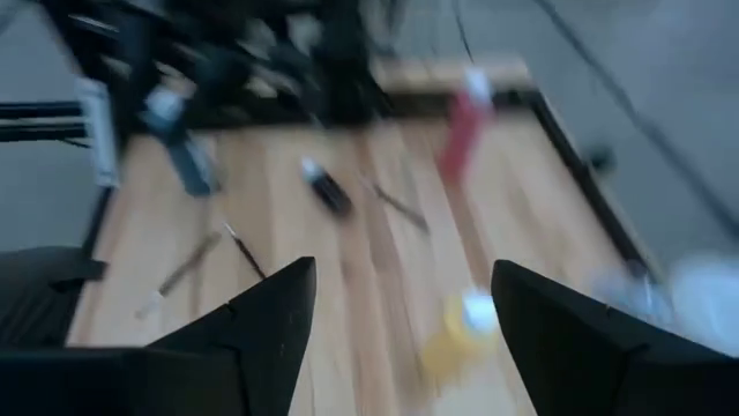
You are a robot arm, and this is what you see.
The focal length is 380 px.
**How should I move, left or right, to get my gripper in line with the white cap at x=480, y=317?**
Right.

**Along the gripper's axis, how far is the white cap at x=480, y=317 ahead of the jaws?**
16.1 centimeters.

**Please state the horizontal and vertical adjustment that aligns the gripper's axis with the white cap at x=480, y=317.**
Right: 8.0 centimeters, then down: 13.5 centimeters.

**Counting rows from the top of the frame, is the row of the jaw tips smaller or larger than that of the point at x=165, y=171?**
Larger.

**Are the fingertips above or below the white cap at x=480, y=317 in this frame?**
Above.

